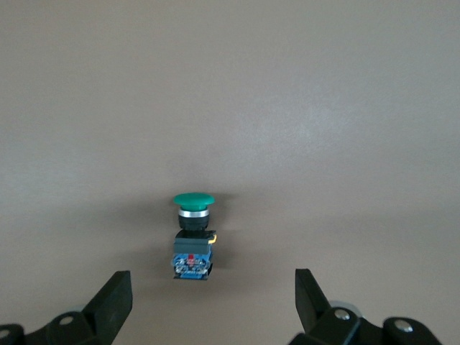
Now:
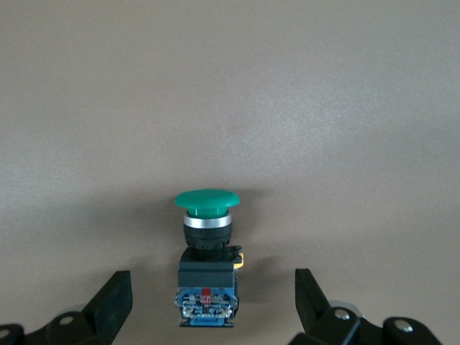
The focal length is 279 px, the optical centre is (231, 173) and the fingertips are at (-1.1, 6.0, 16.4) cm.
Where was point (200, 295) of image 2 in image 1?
[187, 258]
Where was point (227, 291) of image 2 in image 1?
[204, 257]
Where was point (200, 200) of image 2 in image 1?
[189, 200]
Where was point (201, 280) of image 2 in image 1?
[188, 249]
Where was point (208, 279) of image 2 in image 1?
[192, 249]
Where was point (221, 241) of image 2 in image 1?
[201, 226]
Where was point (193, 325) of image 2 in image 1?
[182, 277]
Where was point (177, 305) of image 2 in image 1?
[172, 265]
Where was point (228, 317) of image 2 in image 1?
[204, 273]
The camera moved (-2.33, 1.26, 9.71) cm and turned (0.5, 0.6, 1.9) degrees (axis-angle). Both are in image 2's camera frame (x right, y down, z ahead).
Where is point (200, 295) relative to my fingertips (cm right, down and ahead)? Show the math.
Same point in image 1: (187, 258)
Lens distortion: small
Without the rotation = (187, 258) rotated by (-0.5, -0.6, -1.9) degrees = (187, 262)
Shift in y = 262 - 295 = -33 px
Pixels from centre = 262 - 173 = 89 px
Depth = (focal length × move down - pixels from centre × move ahead) / shift = (279 × 1.26 - 89 × 9.71) / (-33) = (351.54 - 864.19) / (-33) = -512.65 / (-33) = 15.5 cm
Right of the camera = (x - centre x) × depth / focal length = (200 - 231) × 15.5 / 279 = -1.7 cm
Down from the camera = (y - centre y) × depth / focal length = (295 - 173) × 15.5 / 279 = 6.8 cm
Offset = (right, down, depth) - fingertips = (-1.7, 6.8, 15.5) - (-1.1, 6.0, 16.4) = (-0.6, 0.8, -0.9) cm
Between the fingers? yes
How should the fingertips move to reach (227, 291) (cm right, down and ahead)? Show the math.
Same point in image 1: (204, 257)
Lens distortion: small
Without the rotation = (204, 257) rotated by (-0.5, -0.6, -1.9) degrees = (204, 261)
Shift in y = 261 - 291 = -30 px
Pixels from centre = 261 - 173 = 88 px
Depth = (focal length × move down - pixels from centre × move ahead) / shift = (279 × 1.26 - 88 × 9.71) / (-30) = (351.54 - 854.48) / (-30) = -502.94 / (-30) = 16.8 cm
Right of the camera = (x - centre x) × depth / focal length = (227 - 231) × 16.8 / 279 = -0.2 cm
Down from the camera = (y - centre y) × depth / focal length = (291 - 173) × 16.8 / 279 = 7.1 cm
Offset = (right, down, depth) - fingertips = (-0.2, 7.1, 16.8) - (-1.1, 6.0, 16.4) = (0.9, 1.1, 0.4) cm
Between the fingers? maybe
